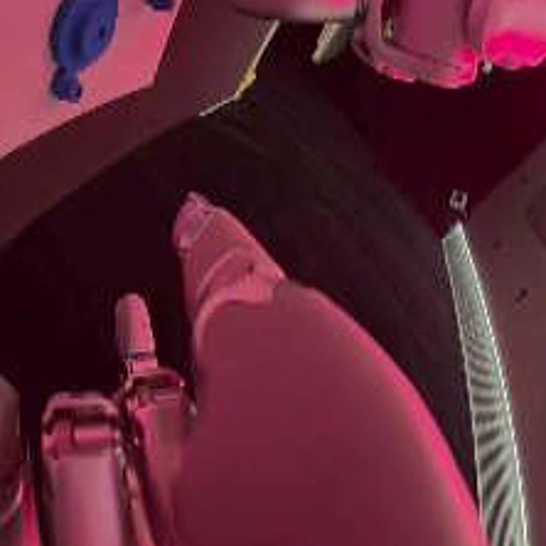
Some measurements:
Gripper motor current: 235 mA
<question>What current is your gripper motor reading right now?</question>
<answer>235 mA</answer>
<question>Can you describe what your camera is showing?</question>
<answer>I see a pink-tinted view with a large smooth, rounded shape and gripper-like parts in front of a dark surface, a blue object on a pink surface at the top left, and a pale striped strip on the right.</answer>
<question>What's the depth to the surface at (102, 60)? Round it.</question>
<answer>26 cm</answer>
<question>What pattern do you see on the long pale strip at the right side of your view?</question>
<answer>It has a pattern of light and dark stripes.</answer>
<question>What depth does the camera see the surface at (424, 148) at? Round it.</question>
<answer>253 cm</answer>
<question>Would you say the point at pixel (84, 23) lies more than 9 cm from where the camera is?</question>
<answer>yes</answer>
